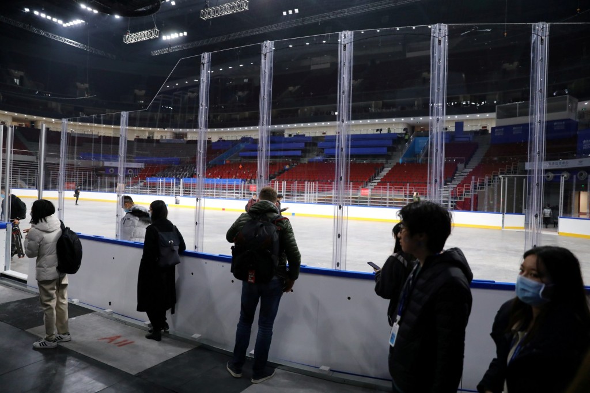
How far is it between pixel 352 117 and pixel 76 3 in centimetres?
1488

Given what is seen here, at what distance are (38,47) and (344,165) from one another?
25.2 metres

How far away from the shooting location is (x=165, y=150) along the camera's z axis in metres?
4.76

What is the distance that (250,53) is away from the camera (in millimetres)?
3904

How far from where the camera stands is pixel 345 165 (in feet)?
10.9

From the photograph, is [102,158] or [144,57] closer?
[102,158]

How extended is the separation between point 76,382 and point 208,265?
124 centimetres

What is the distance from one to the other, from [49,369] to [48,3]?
16339 millimetres

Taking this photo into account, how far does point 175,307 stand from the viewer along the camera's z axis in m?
3.46

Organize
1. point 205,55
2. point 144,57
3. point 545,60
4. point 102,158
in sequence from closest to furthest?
point 545,60
point 205,55
point 102,158
point 144,57

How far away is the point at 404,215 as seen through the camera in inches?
52.6

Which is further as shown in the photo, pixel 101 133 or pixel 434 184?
pixel 101 133

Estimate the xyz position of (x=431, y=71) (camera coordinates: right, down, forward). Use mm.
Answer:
(1180, -1076, 3230)

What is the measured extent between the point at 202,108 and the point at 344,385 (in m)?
2.93

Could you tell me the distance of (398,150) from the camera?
222 inches

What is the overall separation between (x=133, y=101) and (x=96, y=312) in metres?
23.9

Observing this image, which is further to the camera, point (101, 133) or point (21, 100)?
point (21, 100)

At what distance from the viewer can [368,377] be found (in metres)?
2.65

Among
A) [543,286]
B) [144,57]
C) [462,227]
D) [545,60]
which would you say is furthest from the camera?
[144,57]

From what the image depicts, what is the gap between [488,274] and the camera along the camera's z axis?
5.48m

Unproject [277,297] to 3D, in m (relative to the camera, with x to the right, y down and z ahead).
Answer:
(-0.12, 0.68, 2.55)

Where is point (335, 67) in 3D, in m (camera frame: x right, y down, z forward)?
(0.39, -1.23, 3.58)

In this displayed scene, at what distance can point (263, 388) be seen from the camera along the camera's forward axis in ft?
8.11
